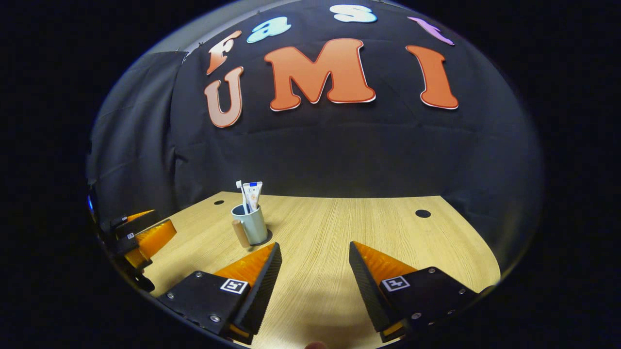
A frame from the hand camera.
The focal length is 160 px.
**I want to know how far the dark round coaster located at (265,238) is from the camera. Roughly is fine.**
37 cm

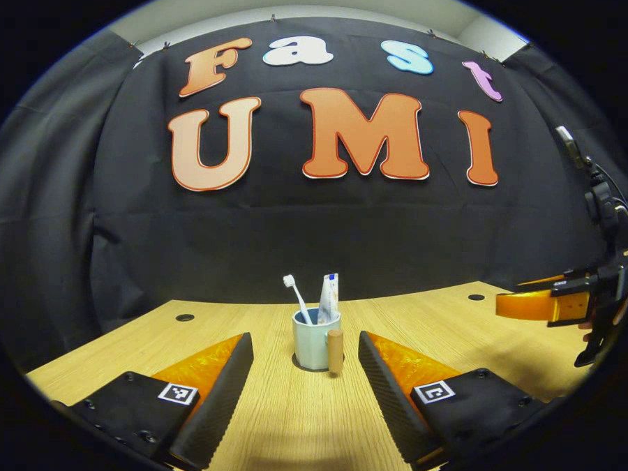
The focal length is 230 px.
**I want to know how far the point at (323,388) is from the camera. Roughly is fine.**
27 cm

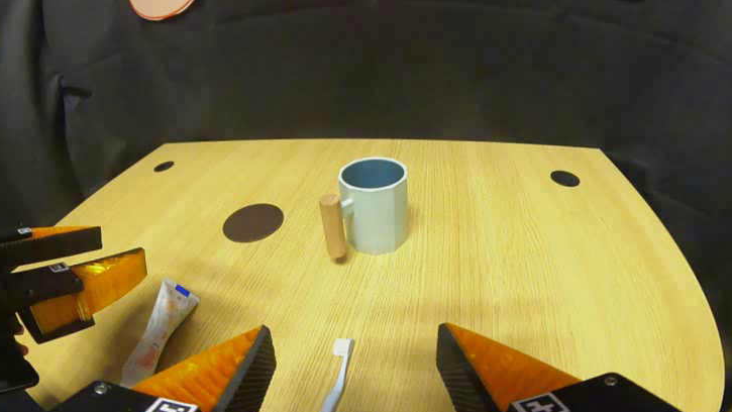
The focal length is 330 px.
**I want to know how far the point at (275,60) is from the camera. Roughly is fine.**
55 cm

